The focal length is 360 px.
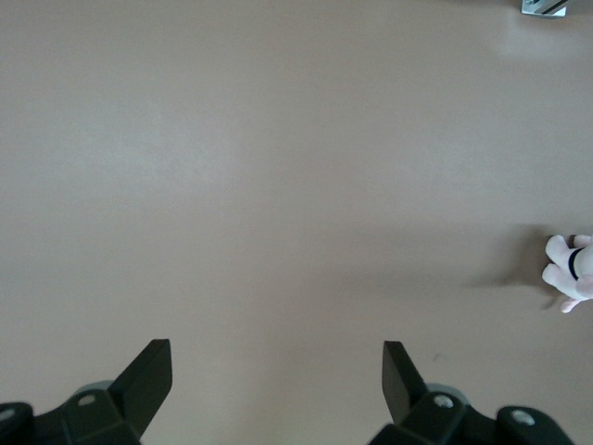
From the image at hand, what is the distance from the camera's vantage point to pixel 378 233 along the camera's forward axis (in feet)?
2.183

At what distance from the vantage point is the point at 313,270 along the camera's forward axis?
666 mm

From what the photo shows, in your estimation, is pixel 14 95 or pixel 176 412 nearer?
pixel 14 95

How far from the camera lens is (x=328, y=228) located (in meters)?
0.659

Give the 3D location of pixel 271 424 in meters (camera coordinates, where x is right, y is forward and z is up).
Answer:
(-0.055, 0.697, -0.386)

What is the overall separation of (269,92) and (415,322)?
0.505 meters

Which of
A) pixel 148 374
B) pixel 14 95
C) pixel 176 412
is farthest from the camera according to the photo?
pixel 176 412

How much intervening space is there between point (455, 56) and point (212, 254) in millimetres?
563

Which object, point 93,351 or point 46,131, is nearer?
point 46,131

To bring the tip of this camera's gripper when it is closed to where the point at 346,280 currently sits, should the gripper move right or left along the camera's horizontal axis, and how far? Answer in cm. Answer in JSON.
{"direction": "right", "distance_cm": 9.7}

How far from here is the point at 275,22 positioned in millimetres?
613

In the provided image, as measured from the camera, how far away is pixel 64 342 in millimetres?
654

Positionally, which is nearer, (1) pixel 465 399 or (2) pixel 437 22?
(2) pixel 437 22

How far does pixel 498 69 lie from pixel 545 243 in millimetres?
339

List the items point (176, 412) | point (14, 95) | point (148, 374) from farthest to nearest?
point (176, 412) → point (14, 95) → point (148, 374)

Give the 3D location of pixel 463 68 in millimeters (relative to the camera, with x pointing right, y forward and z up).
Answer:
(295, 641, 285)

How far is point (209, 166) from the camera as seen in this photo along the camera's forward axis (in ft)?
2.079

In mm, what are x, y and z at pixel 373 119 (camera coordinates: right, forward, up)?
(133, 642, 192)

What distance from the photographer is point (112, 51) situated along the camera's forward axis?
0.603 metres

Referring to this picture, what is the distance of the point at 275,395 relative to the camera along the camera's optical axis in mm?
690

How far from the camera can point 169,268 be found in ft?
2.131

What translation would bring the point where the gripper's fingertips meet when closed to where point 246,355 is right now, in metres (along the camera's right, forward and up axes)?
(-0.089, 0.513, -0.182)

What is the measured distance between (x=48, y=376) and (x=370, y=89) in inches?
31.04

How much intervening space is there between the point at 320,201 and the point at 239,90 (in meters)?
0.240

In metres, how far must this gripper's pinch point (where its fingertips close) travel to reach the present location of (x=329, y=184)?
0.509

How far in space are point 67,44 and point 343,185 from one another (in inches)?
20.71

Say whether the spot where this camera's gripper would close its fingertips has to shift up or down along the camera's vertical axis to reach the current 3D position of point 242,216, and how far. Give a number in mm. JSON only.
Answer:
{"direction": "up", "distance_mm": 80}
